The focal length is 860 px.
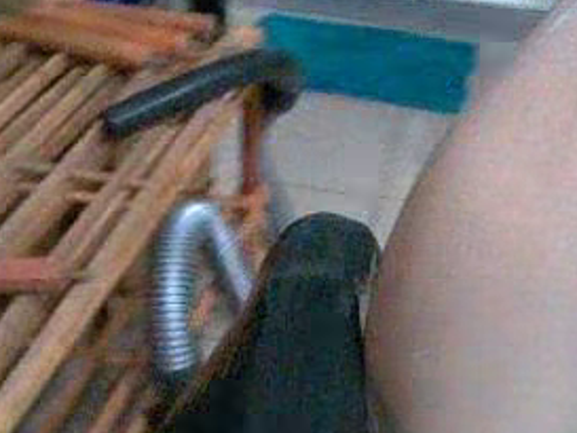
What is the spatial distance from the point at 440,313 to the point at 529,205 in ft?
0.034

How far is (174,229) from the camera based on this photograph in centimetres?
69.7

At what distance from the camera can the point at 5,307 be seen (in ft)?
1.852

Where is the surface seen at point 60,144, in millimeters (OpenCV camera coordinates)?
(-188, -61, 737)

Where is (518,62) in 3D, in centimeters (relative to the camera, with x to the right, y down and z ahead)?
(1.6, -1.1, 5.8)

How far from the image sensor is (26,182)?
2.270 feet

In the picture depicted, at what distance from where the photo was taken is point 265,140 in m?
0.997

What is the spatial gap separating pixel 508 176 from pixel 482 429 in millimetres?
19

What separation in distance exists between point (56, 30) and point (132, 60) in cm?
8.8

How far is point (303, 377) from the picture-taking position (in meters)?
0.060

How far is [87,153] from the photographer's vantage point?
72.2cm

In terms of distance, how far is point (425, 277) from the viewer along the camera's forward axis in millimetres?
61

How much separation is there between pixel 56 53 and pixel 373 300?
0.833m

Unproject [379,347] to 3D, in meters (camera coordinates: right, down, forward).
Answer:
(0.007, 0.010, 0.065)

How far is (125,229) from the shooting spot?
25.72 inches

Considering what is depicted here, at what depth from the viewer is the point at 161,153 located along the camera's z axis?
743mm
